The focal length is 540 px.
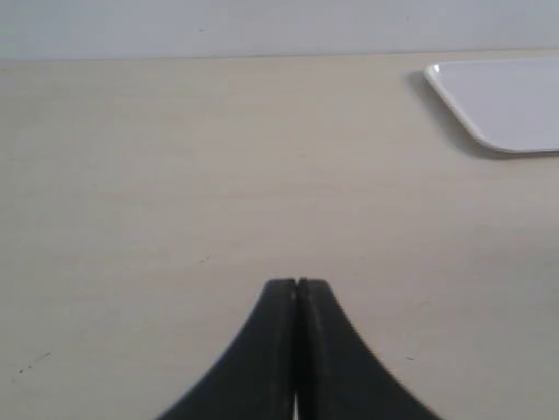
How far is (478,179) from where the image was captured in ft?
1.25

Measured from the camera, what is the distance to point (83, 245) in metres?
0.33

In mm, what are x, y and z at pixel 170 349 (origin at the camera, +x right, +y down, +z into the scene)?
(-54, 69, 275)

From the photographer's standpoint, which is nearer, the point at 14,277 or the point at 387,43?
the point at 14,277

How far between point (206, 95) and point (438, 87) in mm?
208

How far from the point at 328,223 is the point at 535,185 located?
154mm

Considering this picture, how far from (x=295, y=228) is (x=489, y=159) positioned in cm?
16.7

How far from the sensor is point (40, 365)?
0.27 m

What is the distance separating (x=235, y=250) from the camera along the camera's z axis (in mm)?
326

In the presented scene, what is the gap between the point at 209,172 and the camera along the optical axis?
0.39 metres

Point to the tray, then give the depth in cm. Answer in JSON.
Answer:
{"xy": [545, 102], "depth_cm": 46.8}

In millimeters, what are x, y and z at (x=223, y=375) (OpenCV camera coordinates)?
(-8, 24, 80)

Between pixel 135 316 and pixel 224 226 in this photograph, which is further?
pixel 224 226

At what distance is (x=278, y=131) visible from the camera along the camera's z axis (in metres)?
0.43

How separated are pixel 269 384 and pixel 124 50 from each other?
0.49m

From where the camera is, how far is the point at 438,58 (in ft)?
1.78

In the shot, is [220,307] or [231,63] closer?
[220,307]

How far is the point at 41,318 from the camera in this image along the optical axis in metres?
0.29
